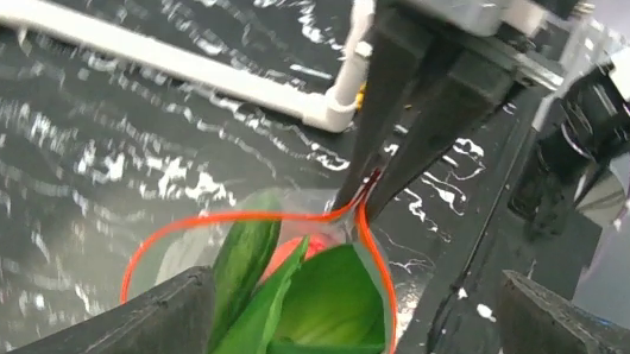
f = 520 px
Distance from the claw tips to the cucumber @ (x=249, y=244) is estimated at 0.136 m.
